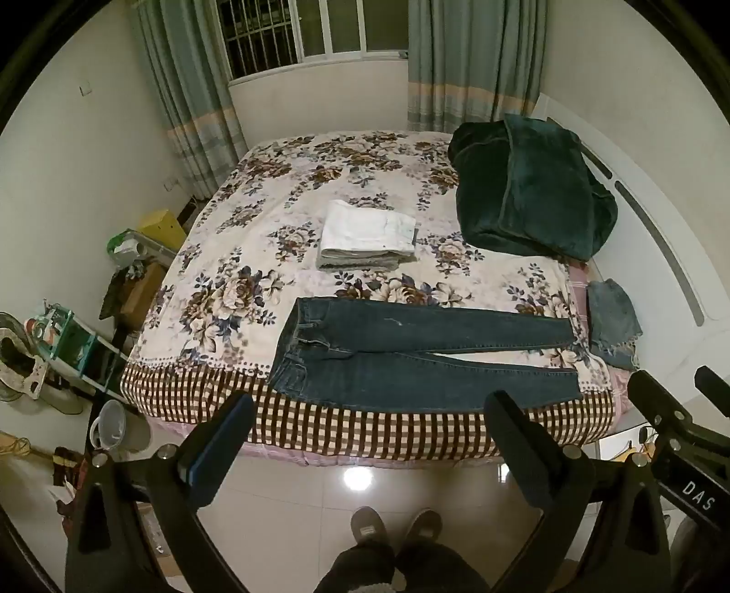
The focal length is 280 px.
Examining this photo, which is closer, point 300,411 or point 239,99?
point 300,411

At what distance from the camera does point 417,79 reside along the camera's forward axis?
50.70 inches

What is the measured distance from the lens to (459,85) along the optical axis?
50.13 inches

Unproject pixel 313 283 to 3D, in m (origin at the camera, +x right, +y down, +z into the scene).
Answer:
(-0.170, -0.080, 0.874)

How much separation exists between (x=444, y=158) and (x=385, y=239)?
78.3 cm

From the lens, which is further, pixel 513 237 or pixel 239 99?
pixel 239 99

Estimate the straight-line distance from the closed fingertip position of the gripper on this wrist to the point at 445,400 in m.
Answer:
0.589

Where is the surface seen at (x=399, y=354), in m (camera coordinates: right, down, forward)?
(0.087, 0.119, 0.728)

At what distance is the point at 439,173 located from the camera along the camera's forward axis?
118.2cm

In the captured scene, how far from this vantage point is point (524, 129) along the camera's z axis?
0.838 meters

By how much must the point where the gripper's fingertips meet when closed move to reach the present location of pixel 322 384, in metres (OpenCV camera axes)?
(-0.113, 0.157, 0.557)

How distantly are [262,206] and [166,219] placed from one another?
39.55 inches

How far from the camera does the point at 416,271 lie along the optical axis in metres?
0.884

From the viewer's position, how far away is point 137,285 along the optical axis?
51.43 inches

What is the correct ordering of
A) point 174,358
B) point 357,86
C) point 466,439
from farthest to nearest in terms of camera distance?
point 357,86, point 174,358, point 466,439

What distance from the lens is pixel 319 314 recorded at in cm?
80.0

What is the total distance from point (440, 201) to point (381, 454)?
95.9 centimetres

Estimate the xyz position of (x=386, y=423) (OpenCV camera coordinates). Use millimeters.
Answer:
(47, 274, 629)

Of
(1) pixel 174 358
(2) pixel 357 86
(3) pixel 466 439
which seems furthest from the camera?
(2) pixel 357 86

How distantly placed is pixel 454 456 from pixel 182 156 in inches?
103.83

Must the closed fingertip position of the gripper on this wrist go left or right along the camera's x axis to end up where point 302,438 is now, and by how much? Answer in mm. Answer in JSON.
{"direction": "left", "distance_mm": 159}

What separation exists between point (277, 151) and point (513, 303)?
5.034 ft

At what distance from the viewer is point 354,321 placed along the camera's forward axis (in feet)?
2.576

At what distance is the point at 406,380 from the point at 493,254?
55.7 centimetres

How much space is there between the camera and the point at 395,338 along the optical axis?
2.466 feet

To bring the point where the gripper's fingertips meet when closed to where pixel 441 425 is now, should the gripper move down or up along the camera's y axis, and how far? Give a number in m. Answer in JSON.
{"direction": "down", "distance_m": 0.248}
